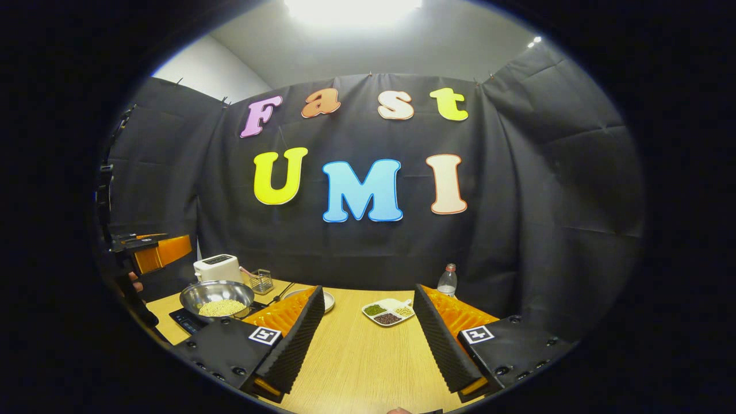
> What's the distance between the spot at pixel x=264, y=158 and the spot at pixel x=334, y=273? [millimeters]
They're about 759 millimeters apart.
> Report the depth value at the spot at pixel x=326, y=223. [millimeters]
Its depth is about 818 millimeters.
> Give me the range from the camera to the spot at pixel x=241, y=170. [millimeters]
Its depth is about 833 millimeters.
